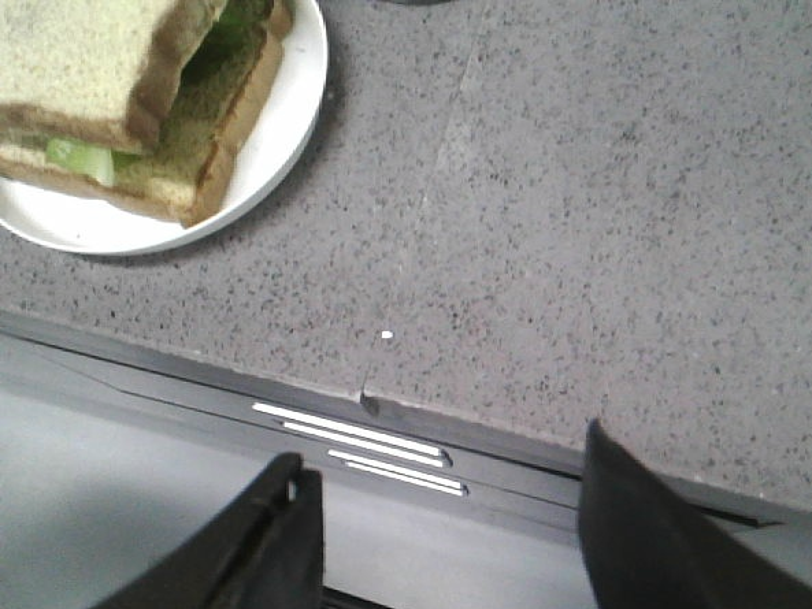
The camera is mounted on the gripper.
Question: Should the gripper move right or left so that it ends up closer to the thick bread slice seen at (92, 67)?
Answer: left

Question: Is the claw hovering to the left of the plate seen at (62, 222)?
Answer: no

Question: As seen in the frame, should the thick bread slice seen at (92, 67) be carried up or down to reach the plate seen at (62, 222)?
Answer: down

